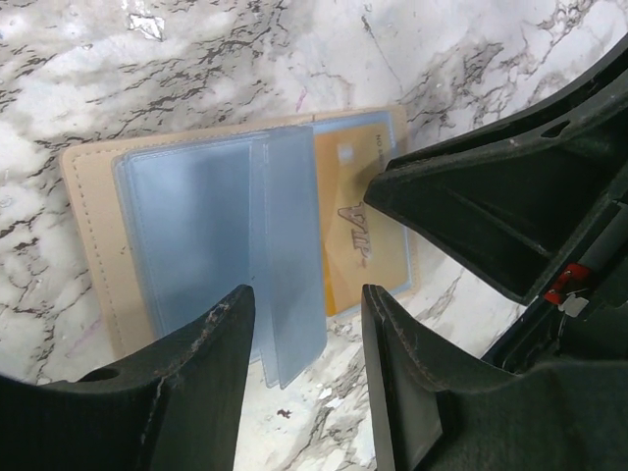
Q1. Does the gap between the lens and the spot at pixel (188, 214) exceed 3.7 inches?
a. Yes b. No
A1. a

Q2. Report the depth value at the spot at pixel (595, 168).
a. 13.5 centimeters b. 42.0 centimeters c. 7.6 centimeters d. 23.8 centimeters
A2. a

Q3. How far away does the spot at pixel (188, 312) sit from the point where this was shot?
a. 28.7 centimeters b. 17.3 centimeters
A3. b

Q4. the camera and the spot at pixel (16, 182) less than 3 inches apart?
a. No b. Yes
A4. a

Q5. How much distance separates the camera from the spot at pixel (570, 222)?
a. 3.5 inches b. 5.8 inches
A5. b

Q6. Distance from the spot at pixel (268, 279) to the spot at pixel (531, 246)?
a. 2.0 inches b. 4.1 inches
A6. b

